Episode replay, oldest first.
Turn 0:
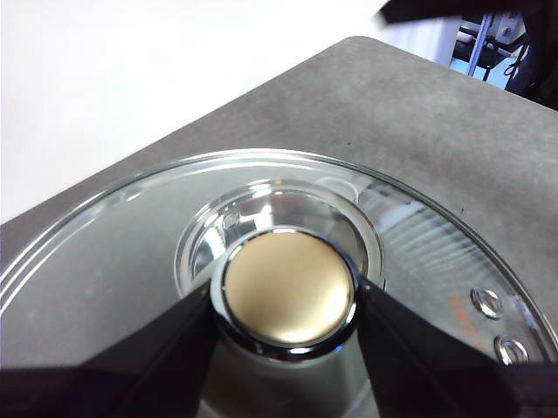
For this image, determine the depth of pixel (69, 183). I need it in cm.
About 73.2 cm
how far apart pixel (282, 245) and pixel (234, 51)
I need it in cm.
About 80.0 cm
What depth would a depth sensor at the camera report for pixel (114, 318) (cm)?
About 19.0 cm
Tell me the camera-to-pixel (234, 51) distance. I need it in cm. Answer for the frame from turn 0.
About 83.4 cm
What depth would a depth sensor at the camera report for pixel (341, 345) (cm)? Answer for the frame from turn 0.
About 10.2 cm
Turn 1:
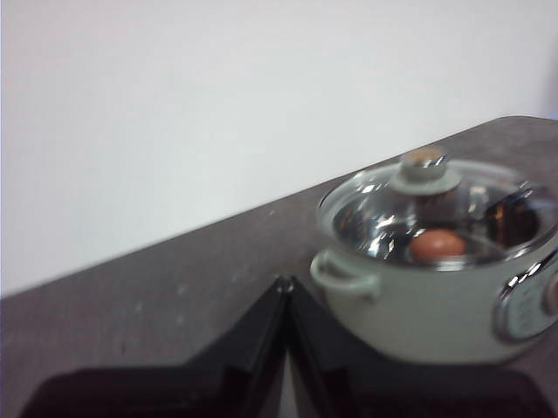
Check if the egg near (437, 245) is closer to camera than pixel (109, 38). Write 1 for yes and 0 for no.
1
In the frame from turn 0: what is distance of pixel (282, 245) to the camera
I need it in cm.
About 11.7 cm
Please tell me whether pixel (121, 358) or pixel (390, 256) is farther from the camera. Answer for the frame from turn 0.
Pixel (390, 256)
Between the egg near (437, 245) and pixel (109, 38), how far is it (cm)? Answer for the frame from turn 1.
About 56.6 cm
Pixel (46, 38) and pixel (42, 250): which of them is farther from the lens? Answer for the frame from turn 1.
Pixel (42, 250)
